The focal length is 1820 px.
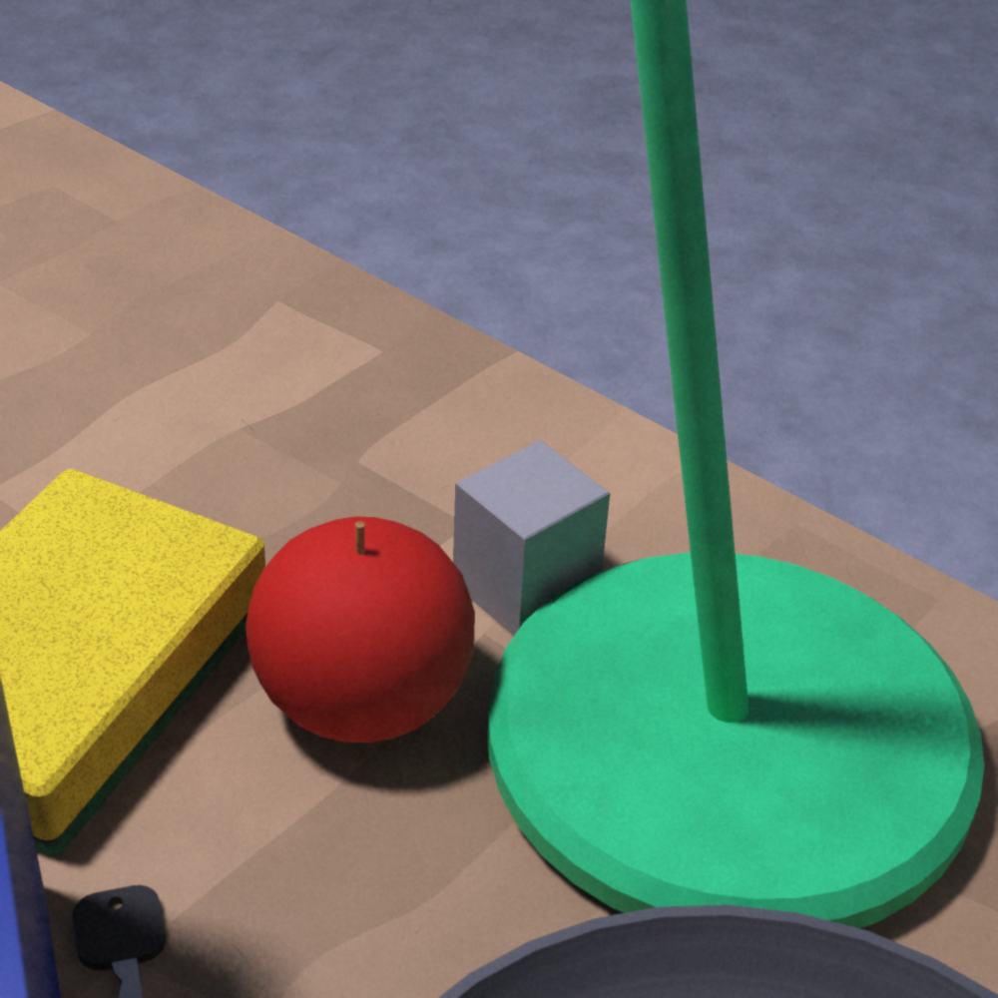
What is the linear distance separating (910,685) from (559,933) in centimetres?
15.4

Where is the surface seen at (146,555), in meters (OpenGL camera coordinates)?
(-0.106, -0.017, -0.546)

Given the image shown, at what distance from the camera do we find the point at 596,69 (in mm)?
2579

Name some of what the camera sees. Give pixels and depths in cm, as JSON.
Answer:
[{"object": "key", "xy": [120, 933], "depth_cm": 47.4}]

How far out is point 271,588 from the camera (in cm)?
50.5

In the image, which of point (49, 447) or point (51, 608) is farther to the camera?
point (49, 447)

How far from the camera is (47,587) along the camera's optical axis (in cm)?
53.4

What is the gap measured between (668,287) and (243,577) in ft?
0.595

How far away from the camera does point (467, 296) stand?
214.4cm

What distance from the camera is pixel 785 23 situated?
2.710m

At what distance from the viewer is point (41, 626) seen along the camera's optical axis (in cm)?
52.2

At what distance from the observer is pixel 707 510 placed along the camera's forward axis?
0.469m

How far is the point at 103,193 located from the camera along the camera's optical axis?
74.9 cm

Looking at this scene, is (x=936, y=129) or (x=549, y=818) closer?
(x=549, y=818)

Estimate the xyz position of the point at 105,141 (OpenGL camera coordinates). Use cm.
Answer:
(-16.9, 15.3, -78.0)

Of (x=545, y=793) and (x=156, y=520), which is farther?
(x=156, y=520)

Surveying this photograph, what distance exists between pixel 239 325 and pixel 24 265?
94mm

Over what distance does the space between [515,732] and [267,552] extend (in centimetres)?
12.1
